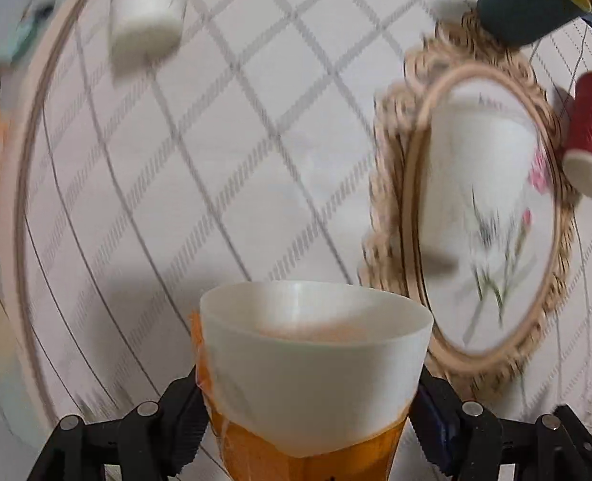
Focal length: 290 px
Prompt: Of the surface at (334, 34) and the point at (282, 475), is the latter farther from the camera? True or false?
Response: false

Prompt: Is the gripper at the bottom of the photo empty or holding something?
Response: Holding something

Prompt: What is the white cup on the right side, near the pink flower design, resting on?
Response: The oval-framed floral pattern on the tabletop

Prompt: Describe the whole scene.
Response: A gripper with black fingers holds a white cup over a pale surface patterned with crossing diagonal lines. An orange surface shows around the lower part of the held cup. Another white cup sits on an ornate oval floral design to the right, with dark green and red objects near the right edge and another white object at the top left.

